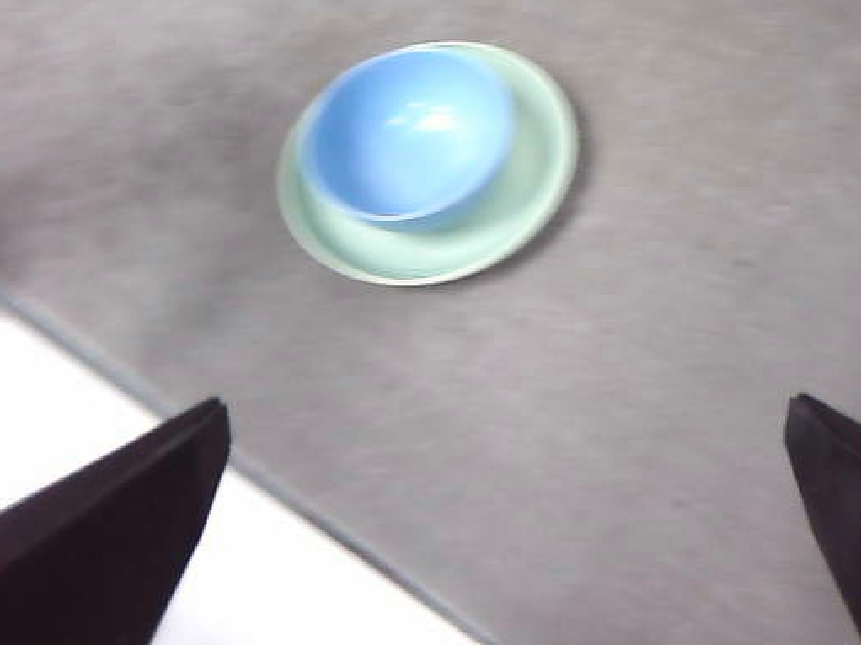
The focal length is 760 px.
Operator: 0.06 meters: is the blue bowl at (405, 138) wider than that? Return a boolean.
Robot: True
